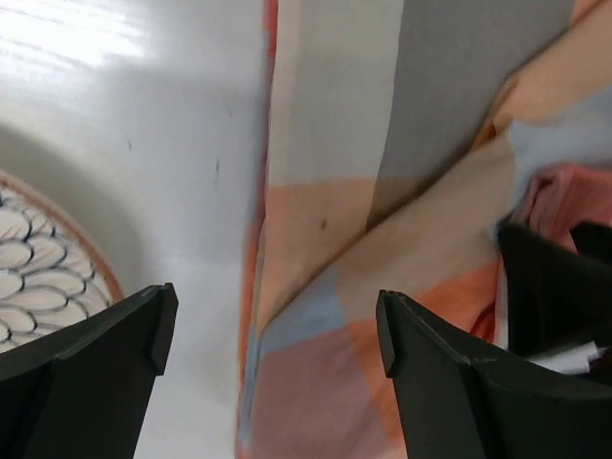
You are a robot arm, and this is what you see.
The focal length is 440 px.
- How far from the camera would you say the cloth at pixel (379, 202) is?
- 25.9 cm
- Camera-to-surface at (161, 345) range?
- 13.9 cm
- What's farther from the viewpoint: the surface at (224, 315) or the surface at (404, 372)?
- the surface at (224, 315)
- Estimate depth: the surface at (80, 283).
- 22.2 cm
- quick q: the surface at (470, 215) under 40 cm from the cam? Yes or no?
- yes
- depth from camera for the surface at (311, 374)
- 24.8 cm
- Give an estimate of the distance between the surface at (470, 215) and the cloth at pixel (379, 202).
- 5.1 cm
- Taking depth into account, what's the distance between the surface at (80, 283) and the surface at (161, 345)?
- 10.9 cm
